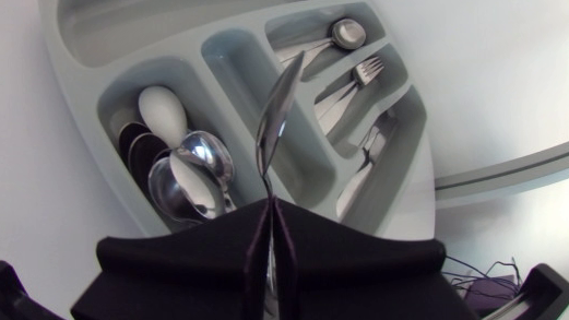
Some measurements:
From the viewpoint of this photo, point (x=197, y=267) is 40 millimeters away.
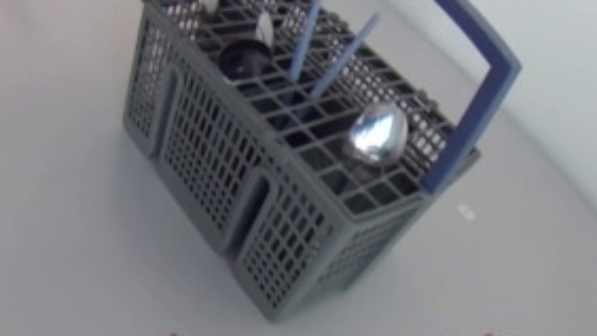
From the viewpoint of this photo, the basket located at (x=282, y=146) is 242 millimeters away.
